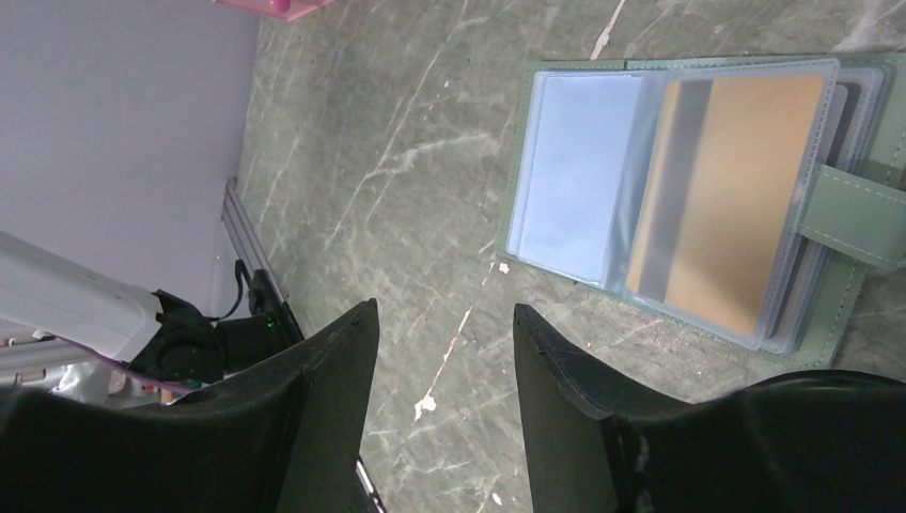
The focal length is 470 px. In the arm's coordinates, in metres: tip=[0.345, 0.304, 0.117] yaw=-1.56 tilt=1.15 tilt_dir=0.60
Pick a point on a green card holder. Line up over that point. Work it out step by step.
Green card holder: at (854, 219)
Spot straight below the gripper: (609, 295)
Gap right in the picture ≈ 0.086 m
Gap up in the picture ≈ 0.029 m
Picture right, in the arm's axes = (cos(yaw), sin(yaw)) = (cos(-1.56), sin(-1.56)) = (0.011, -1.000)
Picture up, in the arm's axes = (-sin(yaw), cos(yaw)) = (1.000, 0.011)
Move = gap right · picture right + gap up · picture up = 0.086 · (0.011, -1.000) + 0.029 · (1.000, 0.011) = (0.030, -0.086) m
Target = tip + move = (0.345, 0.304) + (0.030, -0.086) = (0.375, 0.218) m
Distance to move = √(0.030² + (-0.086)²) = 0.091 m
Lined up before the move (within 0.02 m)? 0.091 ≥ 0.02, so no
